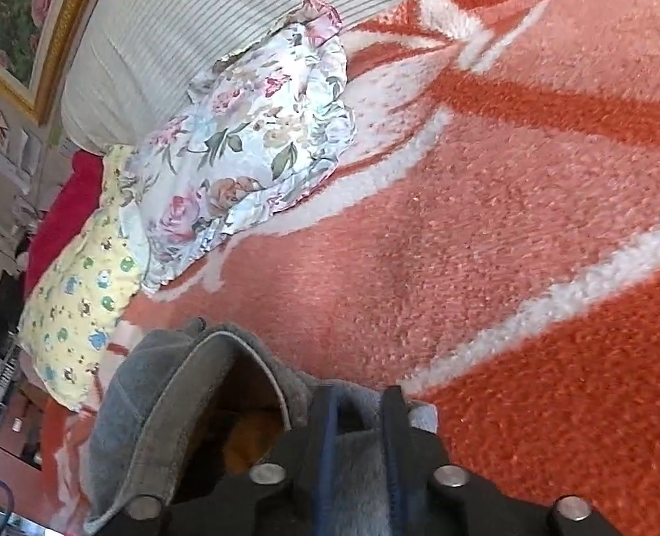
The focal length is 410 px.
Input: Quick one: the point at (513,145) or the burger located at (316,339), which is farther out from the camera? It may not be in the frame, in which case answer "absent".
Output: absent
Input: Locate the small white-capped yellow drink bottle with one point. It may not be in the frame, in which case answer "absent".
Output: absent
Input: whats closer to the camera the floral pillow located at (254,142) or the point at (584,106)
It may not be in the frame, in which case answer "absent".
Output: the point at (584,106)
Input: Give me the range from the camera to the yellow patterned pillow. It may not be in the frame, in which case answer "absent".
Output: 24.3 in
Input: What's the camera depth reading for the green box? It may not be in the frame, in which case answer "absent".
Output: absent
